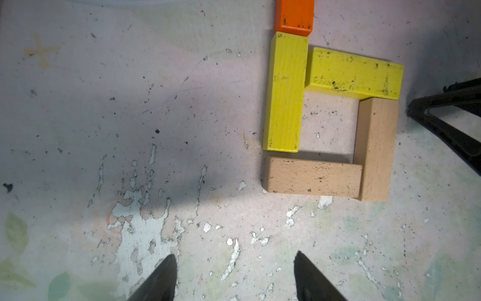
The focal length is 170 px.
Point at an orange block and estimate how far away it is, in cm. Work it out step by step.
Pixel: (294, 11)
Endpoints: (275, 16), (313, 18)
Span in the image = √((313 − 275)² + (18 − 16)²) = 38 px
Real span ≈ 3.0 cm
Distance = focal length × real span / span in the image = 170 × 3.0 / 38 = 13.4 cm
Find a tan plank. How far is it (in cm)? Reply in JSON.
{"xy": [291, 176], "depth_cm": 14.6}
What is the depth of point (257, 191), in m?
0.157
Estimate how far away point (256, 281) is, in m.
0.164
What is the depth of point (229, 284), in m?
0.160
